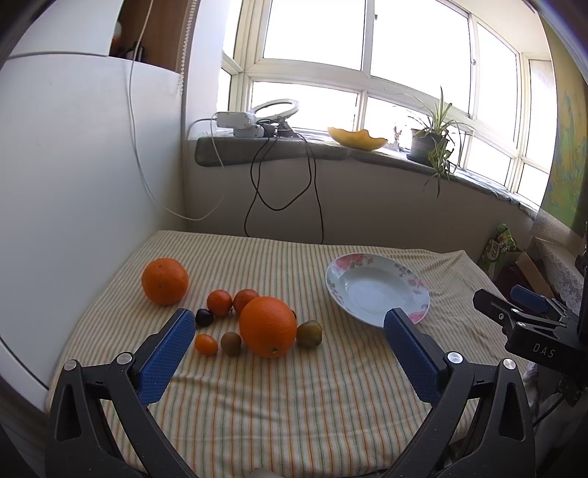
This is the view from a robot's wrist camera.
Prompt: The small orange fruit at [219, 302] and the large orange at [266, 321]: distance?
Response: 8.9 centimetres

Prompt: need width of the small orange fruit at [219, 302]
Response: 3.4 centimetres

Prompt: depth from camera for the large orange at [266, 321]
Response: 21.9 centimetres

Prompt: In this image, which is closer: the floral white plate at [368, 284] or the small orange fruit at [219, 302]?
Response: the small orange fruit

